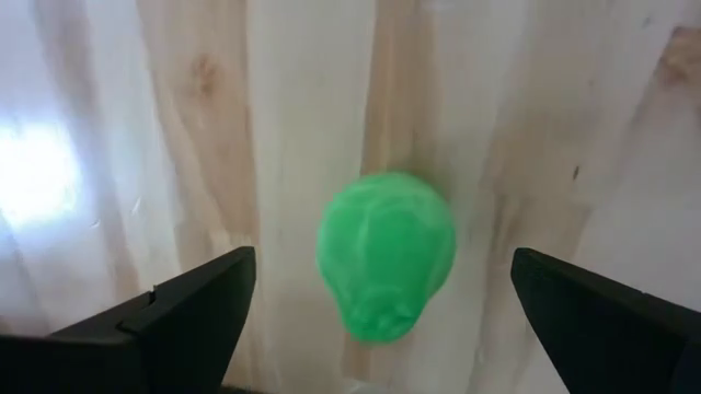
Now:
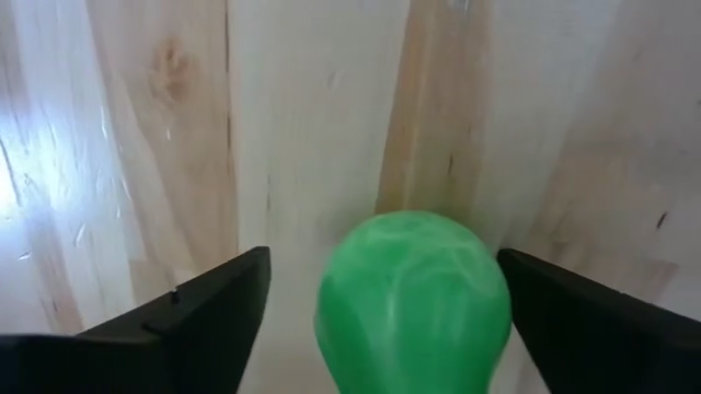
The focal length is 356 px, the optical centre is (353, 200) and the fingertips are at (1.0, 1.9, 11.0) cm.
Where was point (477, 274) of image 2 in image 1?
[423, 210]
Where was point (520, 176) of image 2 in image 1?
[467, 144]
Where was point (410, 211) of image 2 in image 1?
[385, 173]
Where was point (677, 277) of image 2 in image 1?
[593, 217]
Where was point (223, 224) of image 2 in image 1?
[246, 194]
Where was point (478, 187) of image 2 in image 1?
[437, 154]
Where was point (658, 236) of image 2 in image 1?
[576, 185]
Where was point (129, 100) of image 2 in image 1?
[173, 100]
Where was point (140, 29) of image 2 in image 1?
[180, 46]
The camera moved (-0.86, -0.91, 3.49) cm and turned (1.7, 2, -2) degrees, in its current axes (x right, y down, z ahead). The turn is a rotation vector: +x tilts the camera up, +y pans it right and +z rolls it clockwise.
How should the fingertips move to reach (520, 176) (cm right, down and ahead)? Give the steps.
Same point in image 1: (467, 144)
Lens distortion: small
Corrected for the turn = (467, 144) rotated by (-1.7, -2, 2) degrees = (455, 159)
Parallax in x = 455 - 520 = -65 px
Pixels from centre = 455 - 353 = 102 px
Depth = (focal length · move right - pixels from centre · move ahead) / parallax = (356 · (-0.86) - 102 · 3.49) / (-65) = (-306.16 - 355.98) / (-65) = -662.14 / (-65) = 10.2 cm
Right of the camera = (x - centre x) · depth / focal length = (520 - 353) · 10.2 / 356 = 4.8 cm
Down from the camera = (y - centre y) · depth / focal length = (176 - 200) · 10.2 / 356 = -0.7 cm
From the fingertips = (right, down, depth) - fingertips = (4.8, -0.7, 10.2) - (1.0, 1.9, 11.0) = (3.8, -2.6, -0.8) cm
Would the fingertips close on that exact spot? no
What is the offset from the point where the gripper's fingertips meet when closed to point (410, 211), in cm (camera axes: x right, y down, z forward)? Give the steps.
Same point in image 1: (385, 173)
Lens distortion: small
Corrected for the turn = (385, 173) rotated by (-1.7, -2, 2) degrees = (373, 185)
Parallax in x = 373 - 410 = -37 px
Pixels from centre = 373 - 353 = 20 px
Depth = (focal length · move right - pixels from centre · move ahead) / parallax = (356 · (-0.86) - 20 · 3.49) / (-37) = (-306.16 - 69.8) / (-37) = -375.96 / (-37) = 10.2 cm
Right of the camera = (x - centre x) · depth / focal length = (410 - 353) · 10.2 / 356 = 1.6 cm
Down from the camera = (y - centre y) · depth / focal length = (211 - 200) · 10.2 / 356 = 0.3 cm
From the fingertips = (right, down, depth) - fingertips = (1.6, 0.3, 10.2) - (1.0, 1.9, 11.0) = (0.6, -1.6, -0.8) cm
Would the fingertips close on that exact spot? maybe
